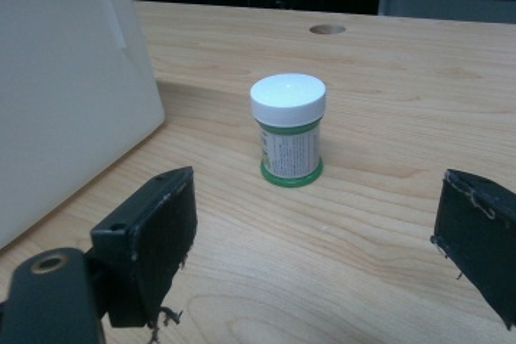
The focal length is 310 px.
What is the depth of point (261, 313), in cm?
12.8
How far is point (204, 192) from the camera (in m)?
0.186
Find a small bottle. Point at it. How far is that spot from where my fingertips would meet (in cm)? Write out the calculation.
Where the fingertips would meet: pixel (309, 189), depth ≈ 11.2 cm
Small bottle: pixel (288, 95), depth ≈ 15.9 cm
Ahead = object depth − fingertip depth = 15.9 − 11.2 = 4.7 cm
Right of the fingertips ≈ -0.7 cm
Down from the fingertips ≈ -4.6 cm
Total distance = √(ahead² + right² + down²) = √(4.7² + (-0.7)² + (-4.6)²) = 6.6 cm
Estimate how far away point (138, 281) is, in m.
0.065
